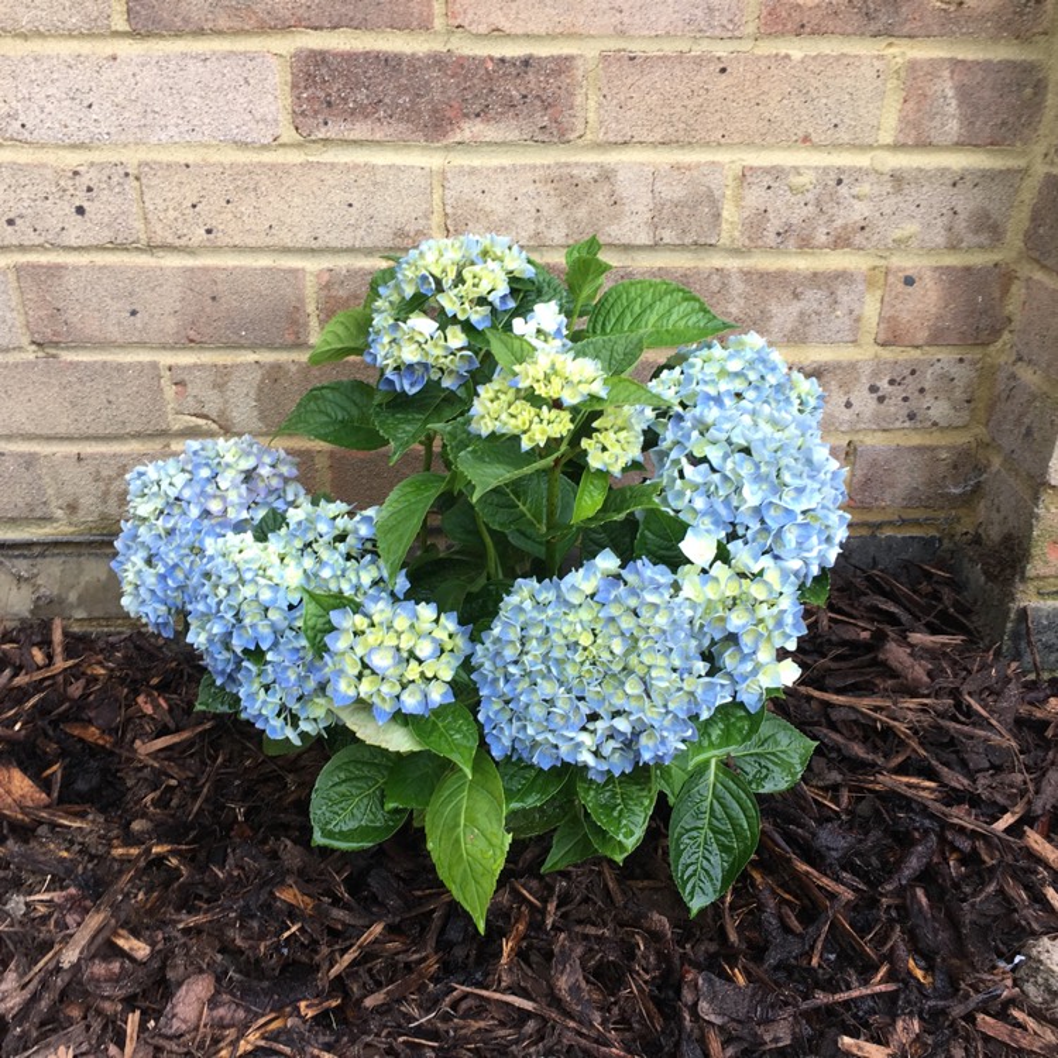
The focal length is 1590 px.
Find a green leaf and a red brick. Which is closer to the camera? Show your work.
Green leaf: at (469, 834), depth ≈ 96.3 cm
Red brick: at (436, 96), depth ≈ 117.4 cm
Compare the depths: 96.3 < 117.4
Answer: green leaf
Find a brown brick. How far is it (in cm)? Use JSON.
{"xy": [161, 303], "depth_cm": 123.9}
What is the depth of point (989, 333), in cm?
128.9
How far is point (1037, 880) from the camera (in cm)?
108.8
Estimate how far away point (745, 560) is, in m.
0.943
